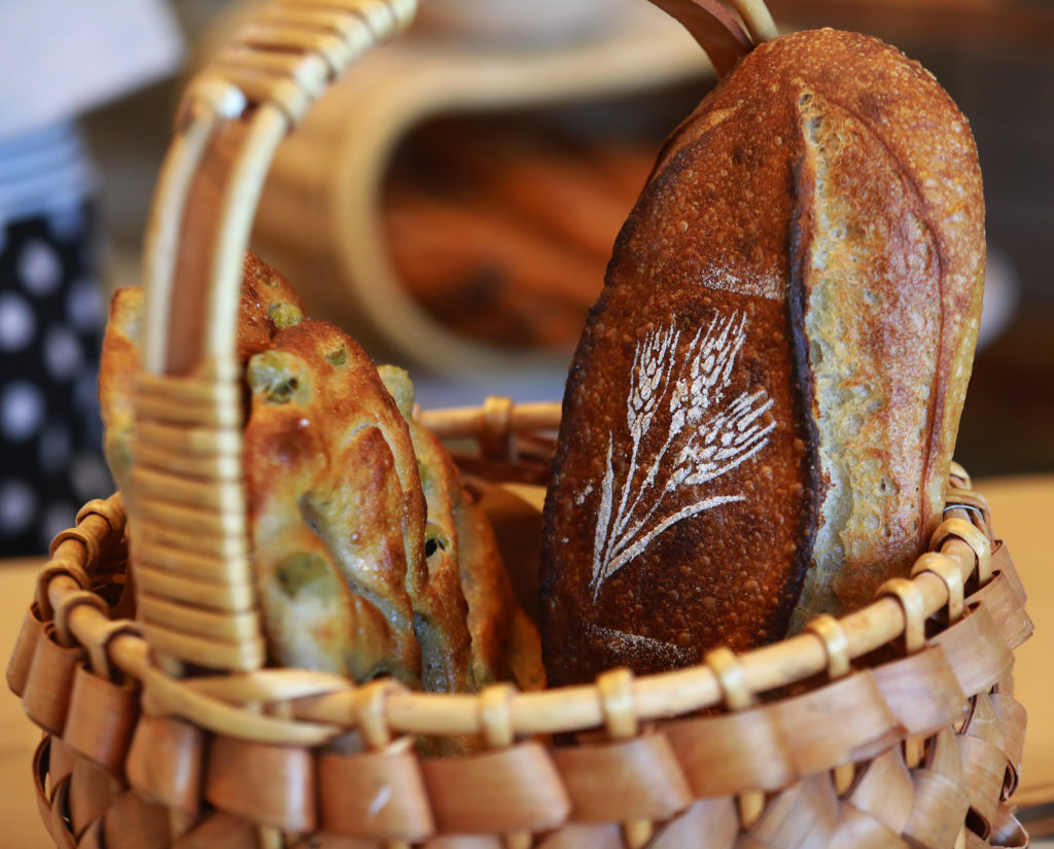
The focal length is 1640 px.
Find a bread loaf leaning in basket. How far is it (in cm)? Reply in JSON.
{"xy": [770, 361], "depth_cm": 58.4}
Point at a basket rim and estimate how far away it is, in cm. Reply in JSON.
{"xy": [536, 706], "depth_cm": 46.0}
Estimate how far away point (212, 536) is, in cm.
45.0
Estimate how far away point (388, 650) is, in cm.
53.8
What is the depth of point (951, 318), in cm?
56.9
